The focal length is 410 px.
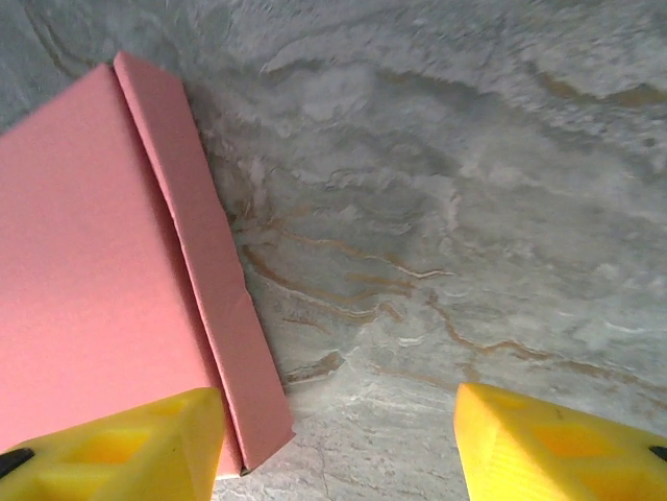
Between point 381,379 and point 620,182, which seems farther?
point 381,379

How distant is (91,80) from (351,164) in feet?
0.27

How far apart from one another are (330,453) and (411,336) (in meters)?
0.06

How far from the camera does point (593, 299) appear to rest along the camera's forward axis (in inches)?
4.32

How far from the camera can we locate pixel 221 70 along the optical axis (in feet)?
0.46

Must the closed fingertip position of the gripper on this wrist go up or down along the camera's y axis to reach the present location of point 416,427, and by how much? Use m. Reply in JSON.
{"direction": "down", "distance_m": 0.022}

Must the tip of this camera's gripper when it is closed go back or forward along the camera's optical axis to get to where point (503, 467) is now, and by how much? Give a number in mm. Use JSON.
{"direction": "back", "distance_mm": 24}

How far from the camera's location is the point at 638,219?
0.340 feet

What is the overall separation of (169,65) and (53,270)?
8.3 cm

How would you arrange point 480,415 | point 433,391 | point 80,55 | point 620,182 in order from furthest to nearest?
1. point 80,55
2. point 433,391
3. point 620,182
4. point 480,415

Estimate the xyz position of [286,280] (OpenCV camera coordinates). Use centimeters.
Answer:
(-1.7, 1.0, 14.2)

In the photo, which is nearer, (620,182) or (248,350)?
(620,182)

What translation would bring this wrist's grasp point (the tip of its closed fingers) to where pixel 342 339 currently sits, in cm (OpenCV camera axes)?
(0.1, -0.5, 4.4)

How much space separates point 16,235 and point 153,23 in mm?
90

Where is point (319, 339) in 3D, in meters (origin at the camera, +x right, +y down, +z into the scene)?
(-0.005, 0.031, 0.141)

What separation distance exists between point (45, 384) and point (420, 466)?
13.7 cm

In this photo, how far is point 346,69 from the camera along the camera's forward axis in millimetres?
125

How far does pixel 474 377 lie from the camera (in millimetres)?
124

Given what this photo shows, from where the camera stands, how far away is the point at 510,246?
11.5 centimetres

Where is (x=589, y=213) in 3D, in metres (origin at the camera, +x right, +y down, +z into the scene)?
(0.068, -0.010, 0.107)

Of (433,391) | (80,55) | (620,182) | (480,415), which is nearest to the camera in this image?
(480,415)

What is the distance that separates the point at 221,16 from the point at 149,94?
0.124 feet

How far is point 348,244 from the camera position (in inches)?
5.20

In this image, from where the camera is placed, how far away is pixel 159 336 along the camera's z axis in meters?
0.12

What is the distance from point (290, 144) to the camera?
5.30 inches

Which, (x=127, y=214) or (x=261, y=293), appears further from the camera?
(x=261, y=293)

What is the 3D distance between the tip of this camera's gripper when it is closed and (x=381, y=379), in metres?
0.04
